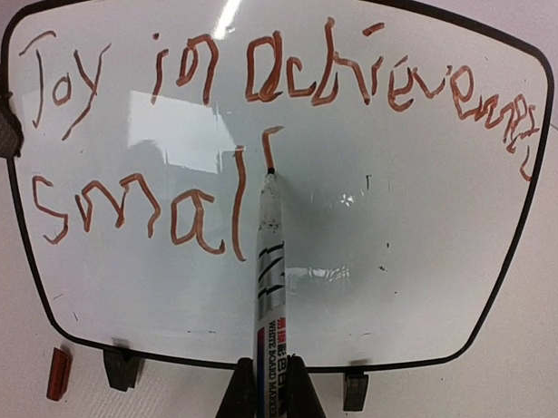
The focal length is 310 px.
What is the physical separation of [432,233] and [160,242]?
0.137m

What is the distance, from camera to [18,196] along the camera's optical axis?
0.440 ft

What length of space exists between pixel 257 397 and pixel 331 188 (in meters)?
0.092

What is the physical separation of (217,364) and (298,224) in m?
0.107

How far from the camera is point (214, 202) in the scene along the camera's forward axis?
0.138m

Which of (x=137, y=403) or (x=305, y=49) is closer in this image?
(x=305, y=49)

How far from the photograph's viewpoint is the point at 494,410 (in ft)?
0.599

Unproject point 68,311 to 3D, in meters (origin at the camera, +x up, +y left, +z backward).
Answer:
(-0.066, 0.136, -0.163)

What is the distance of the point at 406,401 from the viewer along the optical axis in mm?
191

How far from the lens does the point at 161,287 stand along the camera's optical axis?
0.155 m

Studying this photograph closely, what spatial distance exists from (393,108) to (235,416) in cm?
12.6

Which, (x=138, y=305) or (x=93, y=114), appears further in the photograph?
(x=138, y=305)

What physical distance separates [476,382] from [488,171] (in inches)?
7.18

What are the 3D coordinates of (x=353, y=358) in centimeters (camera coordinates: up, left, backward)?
(-9.4, -4.7, -17.8)

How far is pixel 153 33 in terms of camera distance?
110 mm

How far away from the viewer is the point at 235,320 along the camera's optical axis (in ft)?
0.536

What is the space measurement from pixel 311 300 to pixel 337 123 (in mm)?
90

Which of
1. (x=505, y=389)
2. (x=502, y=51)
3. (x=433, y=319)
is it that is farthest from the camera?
(x=505, y=389)

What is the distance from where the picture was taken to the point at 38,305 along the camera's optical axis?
20.3 cm

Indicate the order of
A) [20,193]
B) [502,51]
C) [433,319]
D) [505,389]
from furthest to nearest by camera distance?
[505,389]
[433,319]
[20,193]
[502,51]

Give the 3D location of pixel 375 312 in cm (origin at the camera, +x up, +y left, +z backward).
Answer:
(-5.8, -5.4, -16.4)

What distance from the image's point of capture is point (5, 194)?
9.87 inches

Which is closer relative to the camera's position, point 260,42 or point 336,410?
point 260,42
